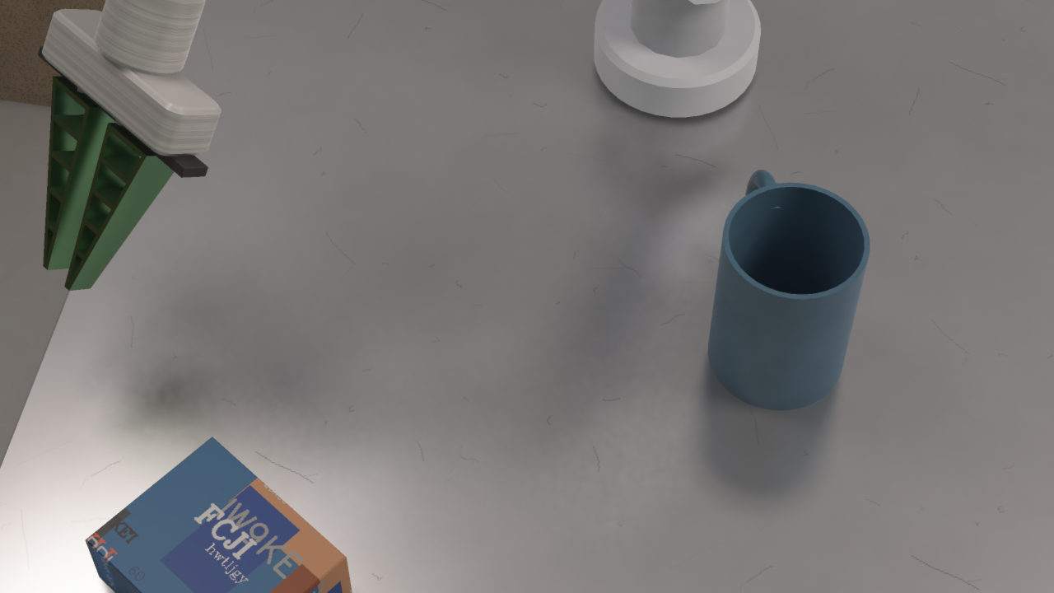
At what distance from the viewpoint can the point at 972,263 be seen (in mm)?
1157

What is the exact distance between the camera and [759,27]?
122.5 centimetres

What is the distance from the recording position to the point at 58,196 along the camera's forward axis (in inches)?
40.69

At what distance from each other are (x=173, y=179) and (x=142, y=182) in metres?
0.200

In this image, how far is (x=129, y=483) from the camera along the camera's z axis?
1069mm

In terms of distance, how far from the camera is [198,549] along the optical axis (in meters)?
0.998

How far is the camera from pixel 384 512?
1059 mm

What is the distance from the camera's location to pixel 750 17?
122.5cm

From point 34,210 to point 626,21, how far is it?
1142mm

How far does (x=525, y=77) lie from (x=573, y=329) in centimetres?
19.7

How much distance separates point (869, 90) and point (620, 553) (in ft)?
1.210

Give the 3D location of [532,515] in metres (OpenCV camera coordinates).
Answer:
(0.003, 0.118, 1.058)

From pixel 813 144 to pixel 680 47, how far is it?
10.3 centimetres

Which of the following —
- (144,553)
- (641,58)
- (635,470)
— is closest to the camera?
(144,553)

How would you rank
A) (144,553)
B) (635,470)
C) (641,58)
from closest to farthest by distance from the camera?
(144,553)
(635,470)
(641,58)

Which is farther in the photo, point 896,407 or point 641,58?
point 641,58

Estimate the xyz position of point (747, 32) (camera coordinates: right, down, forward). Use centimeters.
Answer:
(13.7, -16.4, 121.8)

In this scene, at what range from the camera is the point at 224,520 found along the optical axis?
3.309 feet

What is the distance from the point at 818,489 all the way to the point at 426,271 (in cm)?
26.4

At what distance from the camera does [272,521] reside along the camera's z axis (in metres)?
1.008

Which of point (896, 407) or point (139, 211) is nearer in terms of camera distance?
point (139, 211)

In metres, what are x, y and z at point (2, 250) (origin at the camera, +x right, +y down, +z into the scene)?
(-0.577, -0.050, 2.152)

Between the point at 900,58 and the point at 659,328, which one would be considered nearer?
the point at 659,328
